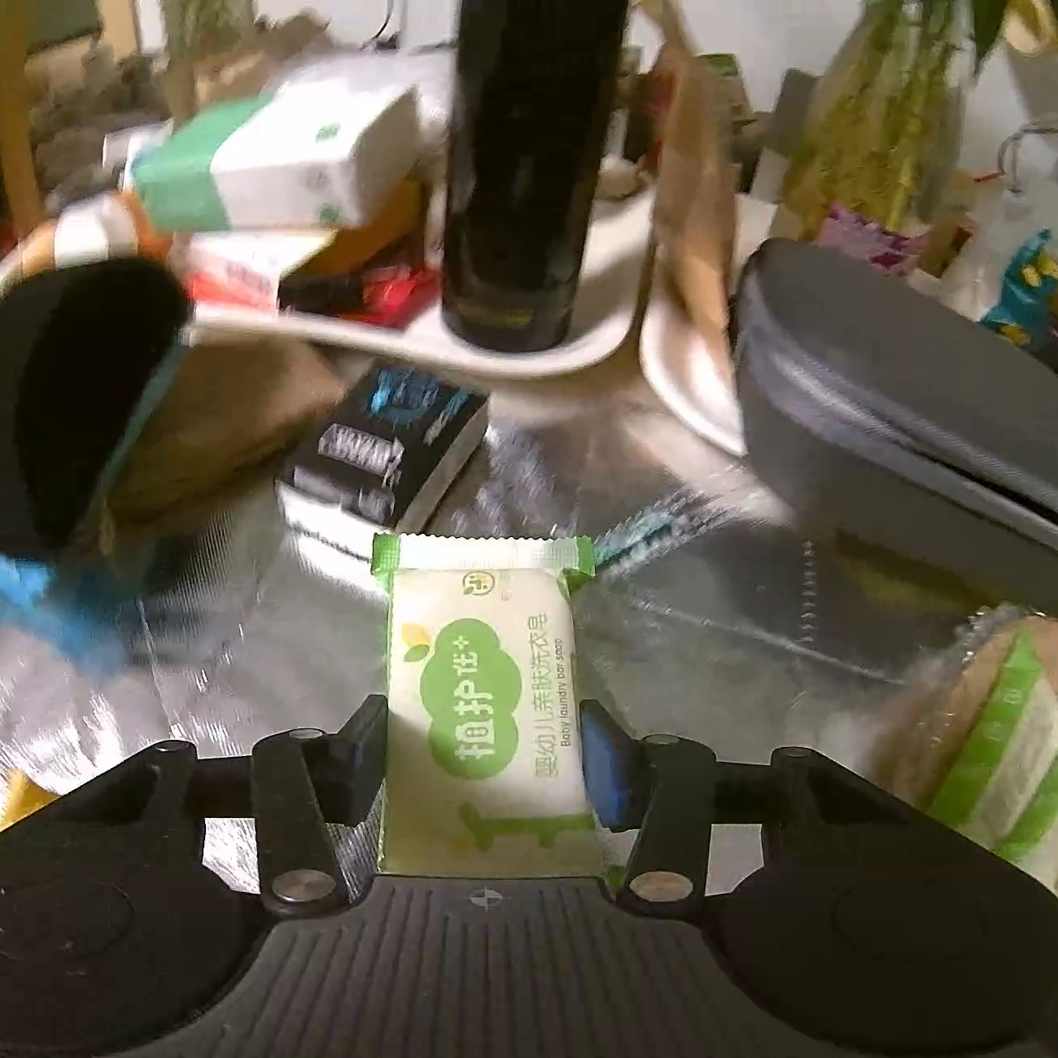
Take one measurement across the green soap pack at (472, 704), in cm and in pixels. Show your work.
True size ≈ 4.2 cm
Edges: (390, 707), (576, 702)
Size in pixels = √((576 − 390)² + (707 − 702)²) = 186 px
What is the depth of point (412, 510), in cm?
20.0
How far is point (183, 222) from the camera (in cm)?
25.6
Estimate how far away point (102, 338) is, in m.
0.17
